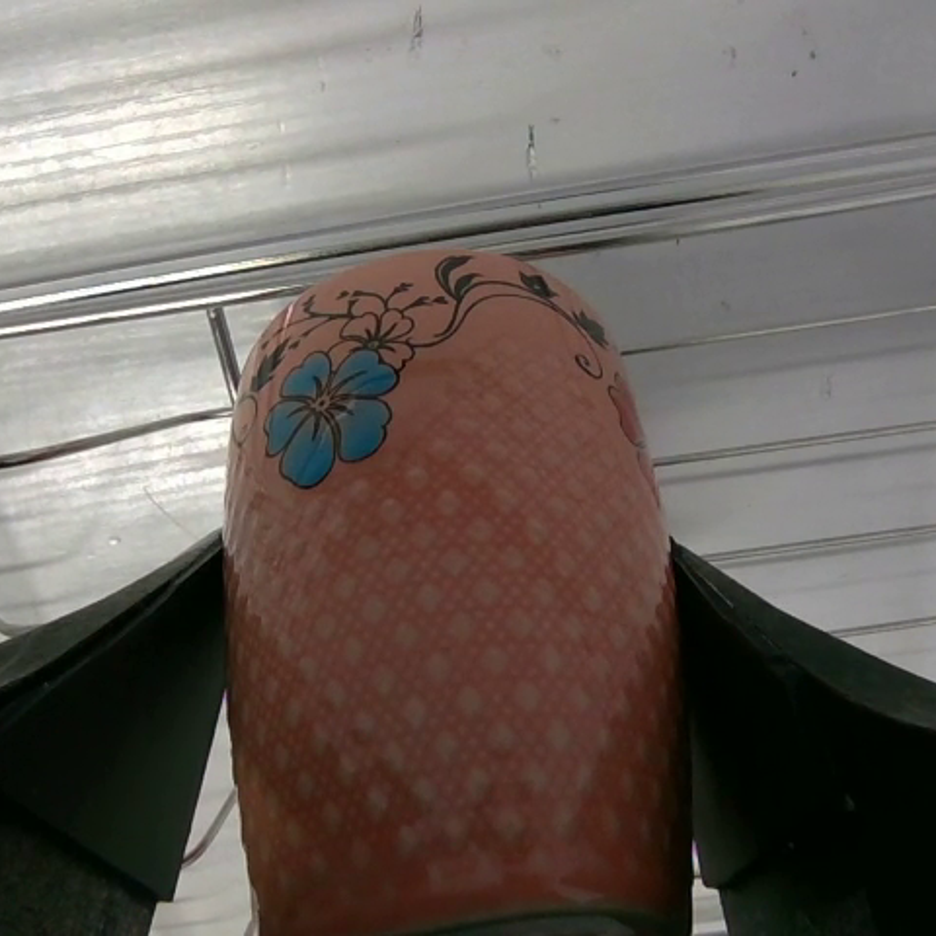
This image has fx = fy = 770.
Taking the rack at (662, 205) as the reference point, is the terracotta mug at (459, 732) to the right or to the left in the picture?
left
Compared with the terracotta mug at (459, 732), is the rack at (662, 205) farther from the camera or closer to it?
farther
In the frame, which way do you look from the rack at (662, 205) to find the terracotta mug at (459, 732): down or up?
down
